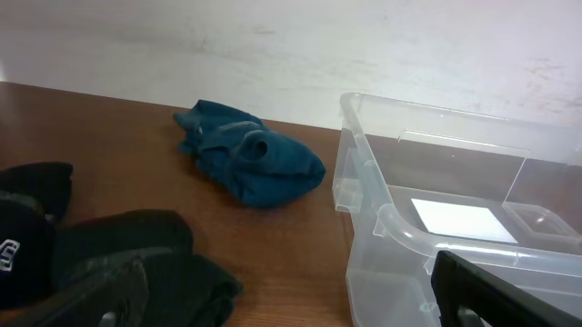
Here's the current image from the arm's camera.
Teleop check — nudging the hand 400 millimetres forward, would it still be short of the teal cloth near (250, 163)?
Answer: no
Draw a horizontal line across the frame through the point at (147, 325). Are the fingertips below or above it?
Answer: In the frame, the fingertips are above the point at (147, 325).
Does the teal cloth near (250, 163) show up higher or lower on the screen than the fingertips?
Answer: The teal cloth near (250, 163) is higher in the camera image.
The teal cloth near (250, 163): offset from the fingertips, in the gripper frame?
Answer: The gripper should go 51 millimetres to the left, 85 millimetres down and 251 millimetres forward.
